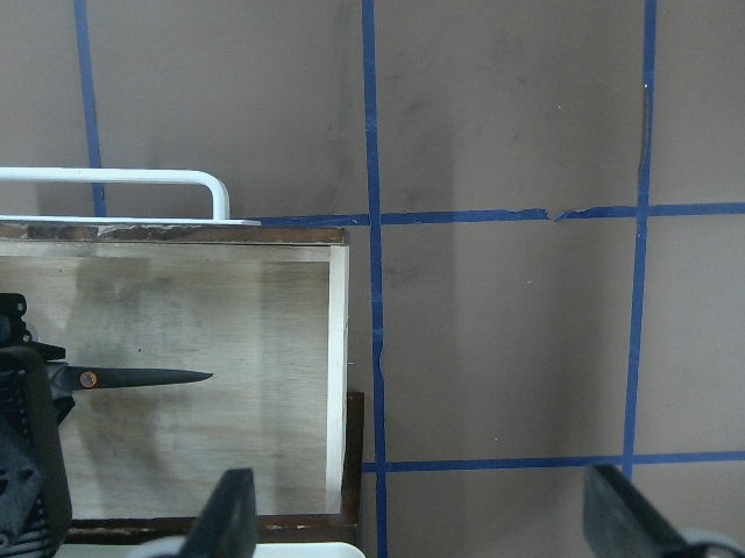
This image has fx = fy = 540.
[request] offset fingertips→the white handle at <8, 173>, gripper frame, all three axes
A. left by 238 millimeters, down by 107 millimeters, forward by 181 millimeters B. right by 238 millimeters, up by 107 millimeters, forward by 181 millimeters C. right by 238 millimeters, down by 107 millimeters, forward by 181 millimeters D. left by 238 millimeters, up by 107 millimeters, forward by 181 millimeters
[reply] D
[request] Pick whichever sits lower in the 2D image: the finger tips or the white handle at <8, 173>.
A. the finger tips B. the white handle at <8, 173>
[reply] A
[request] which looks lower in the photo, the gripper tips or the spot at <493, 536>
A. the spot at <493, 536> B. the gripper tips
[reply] A
